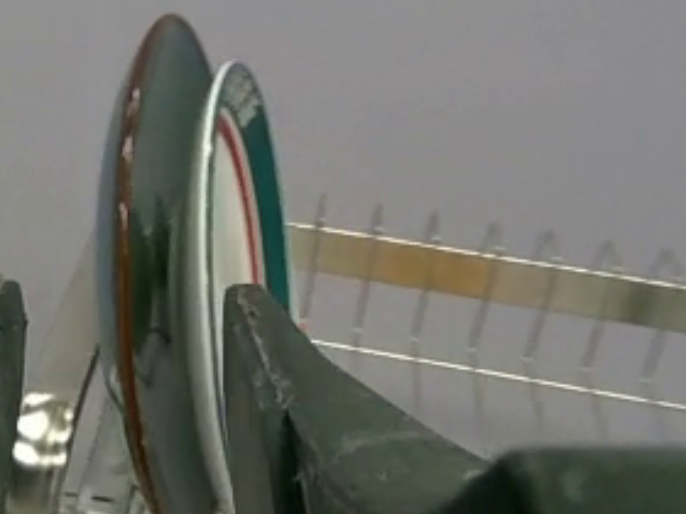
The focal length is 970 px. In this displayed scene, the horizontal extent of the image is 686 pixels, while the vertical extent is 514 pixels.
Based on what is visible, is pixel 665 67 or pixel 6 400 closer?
pixel 6 400

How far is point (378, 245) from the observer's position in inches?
20.22

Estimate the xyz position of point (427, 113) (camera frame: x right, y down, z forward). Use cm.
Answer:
(5.1, -9.0, 61.6)

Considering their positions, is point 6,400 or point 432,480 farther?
point 6,400

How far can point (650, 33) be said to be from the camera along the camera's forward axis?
59.1cm

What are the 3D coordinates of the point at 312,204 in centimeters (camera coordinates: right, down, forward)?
(-2.2, -3.6, 65.2)

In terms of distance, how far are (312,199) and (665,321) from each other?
0.225 m

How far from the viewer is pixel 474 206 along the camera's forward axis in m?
0.654

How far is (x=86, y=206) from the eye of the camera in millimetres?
651

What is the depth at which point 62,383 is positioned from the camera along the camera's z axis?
1.074 ft

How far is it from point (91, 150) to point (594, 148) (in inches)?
12.58

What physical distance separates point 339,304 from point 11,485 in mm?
418

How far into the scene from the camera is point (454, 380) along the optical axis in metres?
0.739

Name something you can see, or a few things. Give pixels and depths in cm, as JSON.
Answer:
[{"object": "dark teal speckled plate", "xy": [145, 245], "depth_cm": 29.4}, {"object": "white teal-rimmed plate", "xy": [241, 223], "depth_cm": 43.3}]

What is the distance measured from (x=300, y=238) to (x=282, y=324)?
1.270 feet

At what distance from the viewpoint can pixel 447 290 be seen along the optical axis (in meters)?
0.530

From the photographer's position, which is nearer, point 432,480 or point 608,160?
point 432,480

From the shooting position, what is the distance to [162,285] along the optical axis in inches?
11.94
